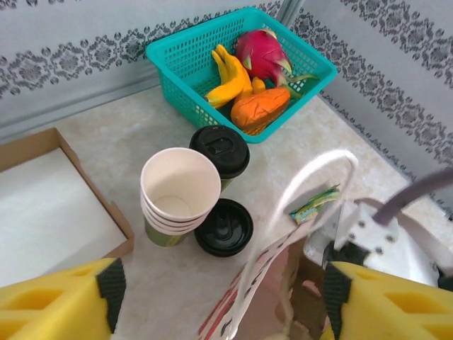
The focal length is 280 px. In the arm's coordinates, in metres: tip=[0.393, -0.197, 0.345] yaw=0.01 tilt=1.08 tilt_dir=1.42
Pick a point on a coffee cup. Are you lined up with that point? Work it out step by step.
Coffee cup: pixel (219, 147)
Where the gripper would land, going straight down: (148, 338)
Error right in the picture ≈ 0.053 m
Error up in the picture ≈ 0.225 m
Picture right, in the arm's axes = (cos(yaw), sin(yaw)) = (cos(0.01), sin(0.01)) = (1.000, 0.010)
Picture up, in the arm's axes = (-sin(yaw), cos(yaw)) = (-0.010, 1.000)
Move = error right × picture right + error up × picture up = 0.053 × (1.000, 0.010) + 0.225 × (-0.010, 1.000) = (0.051, 0.226) m
Goal = tip + move = (0.393, -0.197) + (0.051, 0.226) = (0.444, 0.029) m
Distance to move = √(0.051² + 0.226²) = 0.232 m
Lined up (within 0.02 m)? 0.232 ≥ 0.02, so no
